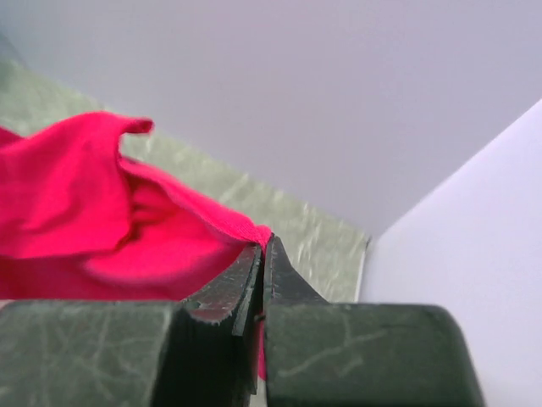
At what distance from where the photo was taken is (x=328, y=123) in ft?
2.123

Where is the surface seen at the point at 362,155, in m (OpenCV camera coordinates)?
(0.173, -0.094, 0.676)

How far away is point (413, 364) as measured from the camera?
30 millimetres

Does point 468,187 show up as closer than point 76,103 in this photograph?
Yes

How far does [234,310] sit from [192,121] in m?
0.730

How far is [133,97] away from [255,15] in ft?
1.181

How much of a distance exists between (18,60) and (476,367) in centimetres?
106.1

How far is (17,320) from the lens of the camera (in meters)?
0.033

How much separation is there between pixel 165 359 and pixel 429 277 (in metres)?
0.608

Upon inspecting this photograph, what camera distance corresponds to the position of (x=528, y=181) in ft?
1.494

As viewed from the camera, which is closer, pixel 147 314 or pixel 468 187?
pixel 147 314

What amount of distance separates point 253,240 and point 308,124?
557 millimetres

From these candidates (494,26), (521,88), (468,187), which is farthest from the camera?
(468,187)

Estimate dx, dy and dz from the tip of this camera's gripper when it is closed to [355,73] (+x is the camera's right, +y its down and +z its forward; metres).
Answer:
(0.137, -0.236, 0.413)

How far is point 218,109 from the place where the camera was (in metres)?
0.702

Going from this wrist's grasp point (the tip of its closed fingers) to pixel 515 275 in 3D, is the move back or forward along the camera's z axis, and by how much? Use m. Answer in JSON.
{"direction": "forward", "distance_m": 0.259}

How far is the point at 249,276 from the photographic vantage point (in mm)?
96

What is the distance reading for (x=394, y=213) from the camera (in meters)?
0.764

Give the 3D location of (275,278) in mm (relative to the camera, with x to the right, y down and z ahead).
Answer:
(-1, 21, 93)

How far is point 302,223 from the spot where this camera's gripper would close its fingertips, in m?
0.639

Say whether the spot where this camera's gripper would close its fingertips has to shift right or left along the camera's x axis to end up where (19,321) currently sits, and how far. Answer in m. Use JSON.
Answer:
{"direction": "left", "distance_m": 0.021}

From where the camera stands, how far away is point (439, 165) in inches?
25.15

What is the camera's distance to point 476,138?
1.898 ft

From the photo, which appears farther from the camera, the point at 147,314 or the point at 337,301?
the point at 337,301

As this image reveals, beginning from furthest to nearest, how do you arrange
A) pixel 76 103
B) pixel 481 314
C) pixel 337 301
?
1. pixel 76 103
2. pixel 337 301
3. pixel 481 314

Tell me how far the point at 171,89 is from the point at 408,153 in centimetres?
50.2

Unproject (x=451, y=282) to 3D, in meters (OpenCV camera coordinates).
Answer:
(0.268, 0.124, 0.508)
